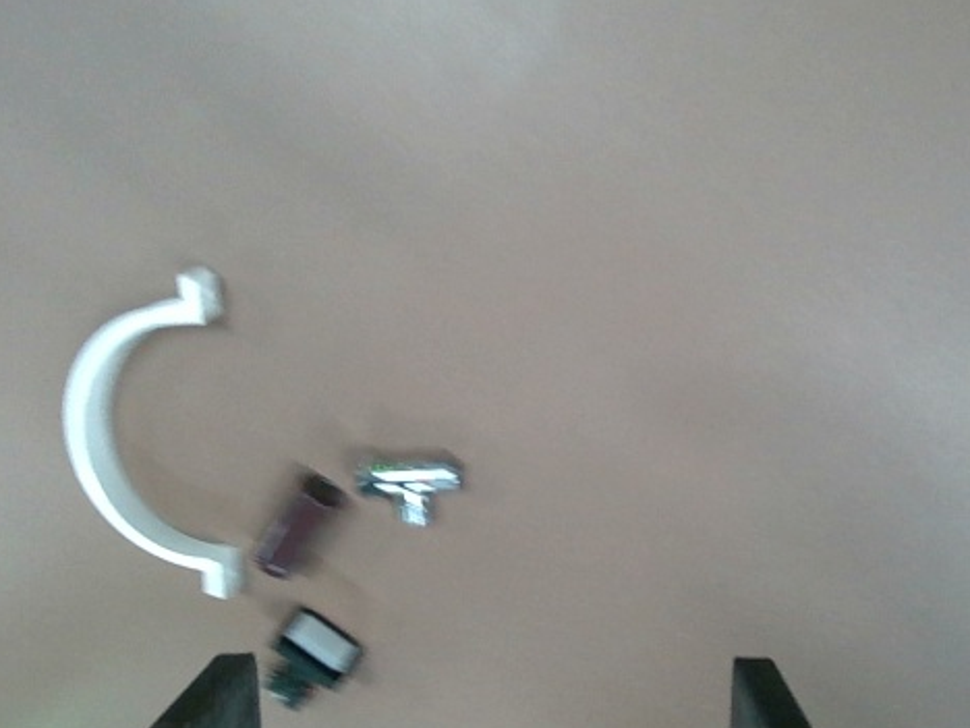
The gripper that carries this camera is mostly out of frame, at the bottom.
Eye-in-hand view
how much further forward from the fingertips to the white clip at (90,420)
around 32.7 centimeters
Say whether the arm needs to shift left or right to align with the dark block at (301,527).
left
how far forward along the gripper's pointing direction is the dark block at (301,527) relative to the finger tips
around 31.6 centimeters
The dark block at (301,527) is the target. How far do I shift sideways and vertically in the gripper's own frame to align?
left 13.7 centimeters; down 4.3 centimeters
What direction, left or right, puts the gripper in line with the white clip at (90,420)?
left
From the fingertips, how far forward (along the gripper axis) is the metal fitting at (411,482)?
around 30.7 centimeters
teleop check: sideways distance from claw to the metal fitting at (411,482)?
left 6.9 centimeters
